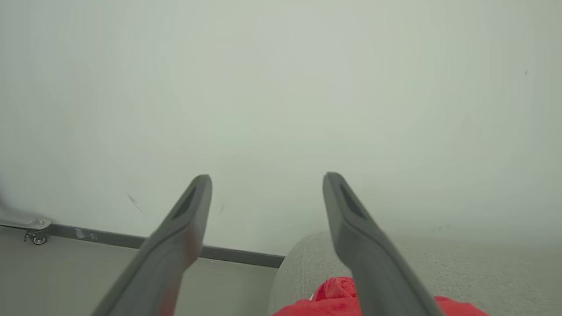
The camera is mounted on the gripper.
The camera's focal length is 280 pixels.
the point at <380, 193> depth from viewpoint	72.1cm.
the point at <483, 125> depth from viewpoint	63.5cm.
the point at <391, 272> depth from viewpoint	6.9cm.
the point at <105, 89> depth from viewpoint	67.2cm.
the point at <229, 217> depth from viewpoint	78.2cm.
